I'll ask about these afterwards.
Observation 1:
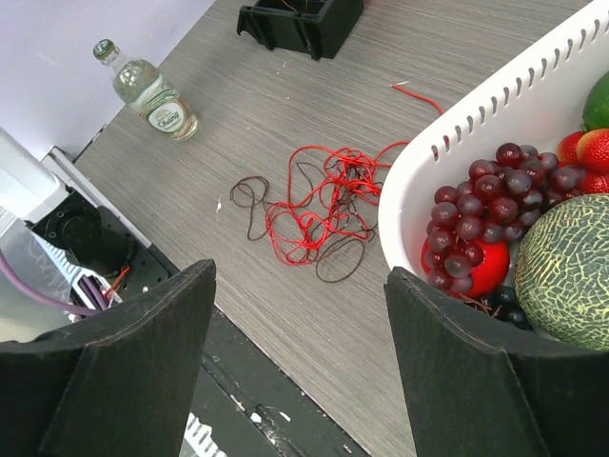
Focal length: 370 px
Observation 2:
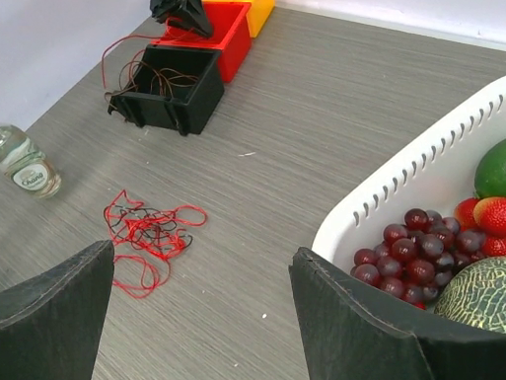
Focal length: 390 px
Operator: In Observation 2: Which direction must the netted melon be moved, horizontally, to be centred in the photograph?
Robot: Left
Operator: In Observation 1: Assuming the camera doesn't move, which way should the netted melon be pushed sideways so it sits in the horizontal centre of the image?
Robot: Left
